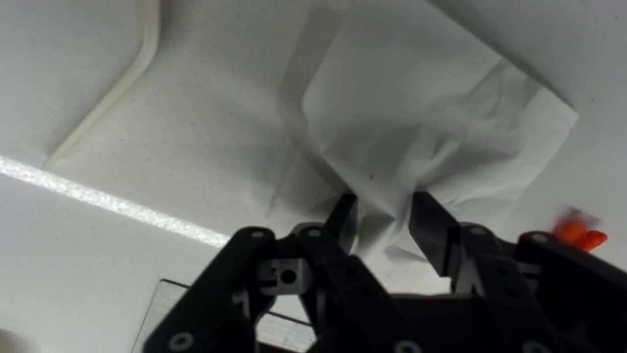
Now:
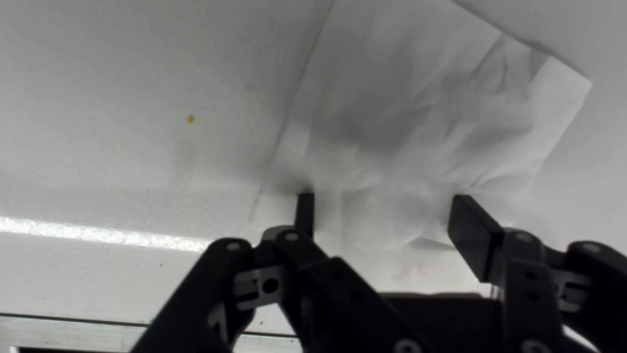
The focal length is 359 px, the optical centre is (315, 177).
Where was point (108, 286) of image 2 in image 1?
hidden
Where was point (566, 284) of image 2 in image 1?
on the gripper
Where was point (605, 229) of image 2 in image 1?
out of view
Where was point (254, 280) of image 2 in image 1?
on the gripper
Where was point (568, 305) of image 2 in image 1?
on the gripper
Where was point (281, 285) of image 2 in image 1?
on the gripper
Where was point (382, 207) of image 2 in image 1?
hidden
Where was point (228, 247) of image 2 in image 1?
on the gripper
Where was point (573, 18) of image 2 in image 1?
out of view
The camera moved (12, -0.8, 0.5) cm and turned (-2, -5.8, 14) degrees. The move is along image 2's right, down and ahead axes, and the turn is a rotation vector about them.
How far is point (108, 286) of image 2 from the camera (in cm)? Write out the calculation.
Match in image 1: hidden, so can't triangulate
Depth ≈ 17.3 cm
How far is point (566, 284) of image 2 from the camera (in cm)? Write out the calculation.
Match in image 1: it moves with the camera, so can't triangulate
Depth ≈ 11.4 cm
